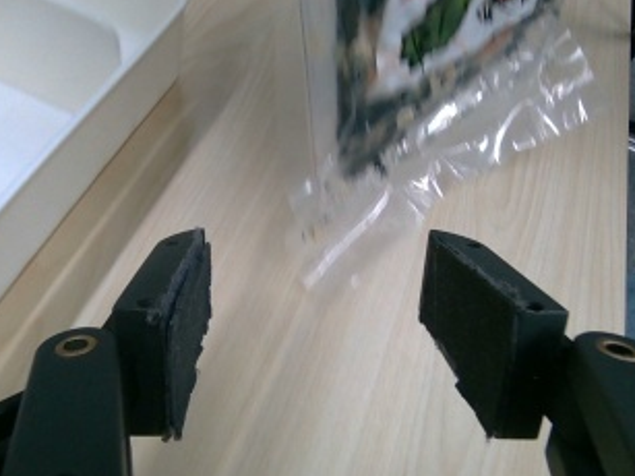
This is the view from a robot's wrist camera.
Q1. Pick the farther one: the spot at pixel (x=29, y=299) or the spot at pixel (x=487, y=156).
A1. Looks like the spot at pixel (x=487, y=156).

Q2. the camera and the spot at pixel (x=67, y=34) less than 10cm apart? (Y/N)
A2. N.

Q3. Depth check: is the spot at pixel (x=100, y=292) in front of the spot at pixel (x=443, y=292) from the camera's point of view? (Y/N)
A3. N.

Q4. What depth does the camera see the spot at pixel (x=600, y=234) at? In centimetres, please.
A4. The camera is 25.1cm from the spot at pixel (x=600, y=234).

